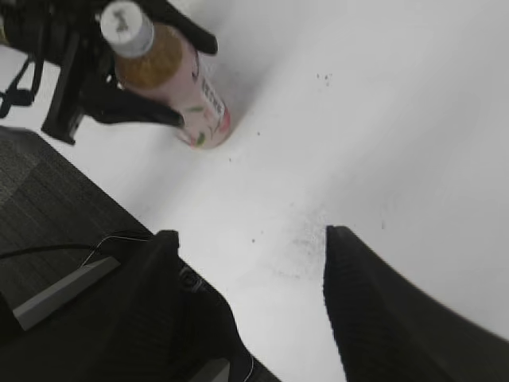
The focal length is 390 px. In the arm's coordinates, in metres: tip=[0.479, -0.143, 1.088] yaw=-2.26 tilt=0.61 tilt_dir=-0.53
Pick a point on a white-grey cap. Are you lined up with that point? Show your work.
White-grey cap: at (126, 27)
Going straight down, the gripper lands at: (280, 248)
Gap right in the image ≈ -0.086 m
Gap up in the image ≈ 0.138 m
Image right, in the arm's axes = (cos(yaw), sin(yaw)) = (cos(-2.26), sin(-2.26)) = (-0.636, -0.772)
Image up, in the arm's axes = (-sin(yaw), cos(yaw)) = (0.772, -0.636)
Move = gap right × image right + gap up × image up = -0.086 × (-0.636, -0.772) + 0.138 × (0.772, -0.636) = (0.161, -0.021) m
New position = tip + move = (0.479, -0.143) + (0.161, -0.021) = (0.640, -0.164) m
Distance to move = √(0.161² + (-0.021)²) = 0.162 m
Lined up (within 0.02 m)? 0.162 ≥ 0.02, so no
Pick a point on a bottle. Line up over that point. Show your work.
Bottle: at (156, 61)
Going straight down, the gripper lands at: (280, 248)
Gap right in the image ≈ -0.074 m
Gap up in the image ≈ 0.127 m
Image right, in the arm's axes = (cos(yaw), sin(yaw)) = (cos(-2.26), sin(-2.26)) = (-0.636, -0.772)
Image up, in the arm's axes = (-sin(yaw), cos(yaw)) = (0.772, -0.636)
Move = gap right × image right + gap up × image up = -0.074 × (-0.636, -0.772) + 0.127 × (0.772, -0.636) = (0.145, -0.024) m
New position = tip + move = (0.479, -0.143) + (0.145, -0.024) = (0.624, -0.167) m
Distance to move = √(0.145² + (-0.024)²) = 0.147 m
Lined up to begin with (within 0.02 m)? 0.147 ≥ 0.02, so no
